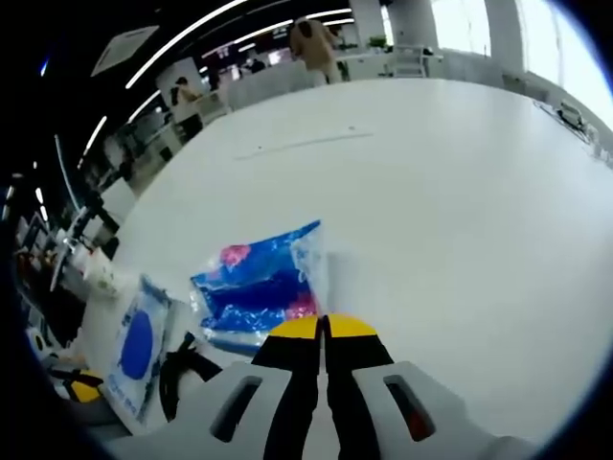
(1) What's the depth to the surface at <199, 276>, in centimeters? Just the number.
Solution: 17.0
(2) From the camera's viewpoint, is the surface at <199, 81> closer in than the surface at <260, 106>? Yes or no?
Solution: no
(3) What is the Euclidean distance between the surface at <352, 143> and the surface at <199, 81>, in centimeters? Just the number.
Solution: 396.8
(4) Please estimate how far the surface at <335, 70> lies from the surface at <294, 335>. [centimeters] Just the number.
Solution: 309.7
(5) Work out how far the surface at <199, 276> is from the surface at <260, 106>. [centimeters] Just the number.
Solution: 83.1
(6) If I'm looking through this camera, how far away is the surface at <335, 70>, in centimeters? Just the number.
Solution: 223.9
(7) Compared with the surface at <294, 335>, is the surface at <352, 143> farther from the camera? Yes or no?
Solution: yes
